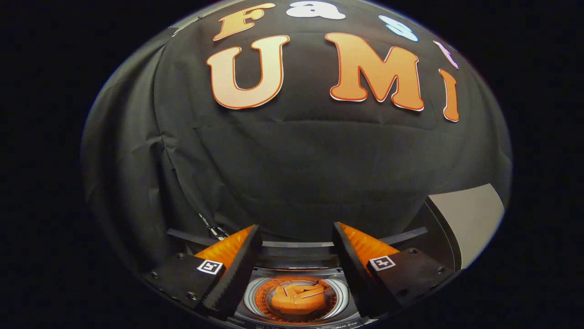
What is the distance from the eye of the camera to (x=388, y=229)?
2.299 ft

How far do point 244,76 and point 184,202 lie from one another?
2.254ft

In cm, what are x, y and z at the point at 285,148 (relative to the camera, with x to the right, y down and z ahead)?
(-3.8, -7.9, 51.2)

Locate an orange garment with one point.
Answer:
(299, 297)

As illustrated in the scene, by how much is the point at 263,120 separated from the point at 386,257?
0.503 m

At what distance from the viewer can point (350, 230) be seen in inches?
4.91

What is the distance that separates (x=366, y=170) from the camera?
0.523 metres

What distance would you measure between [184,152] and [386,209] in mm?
1009

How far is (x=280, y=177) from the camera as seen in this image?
0.580 metres

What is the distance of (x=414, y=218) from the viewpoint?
2.104 feet

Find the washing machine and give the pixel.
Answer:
(296,255)

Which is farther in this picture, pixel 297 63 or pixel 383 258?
pixel 297 63

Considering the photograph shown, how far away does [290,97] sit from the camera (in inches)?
16.22

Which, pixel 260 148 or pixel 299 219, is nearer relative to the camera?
pixel 260 148

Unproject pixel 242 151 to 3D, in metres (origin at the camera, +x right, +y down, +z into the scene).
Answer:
(-0.205, -0.075, 0.538)

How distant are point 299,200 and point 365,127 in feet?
1.424

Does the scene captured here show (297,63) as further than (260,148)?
No

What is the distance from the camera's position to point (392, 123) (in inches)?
16.19

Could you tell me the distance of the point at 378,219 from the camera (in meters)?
0.660
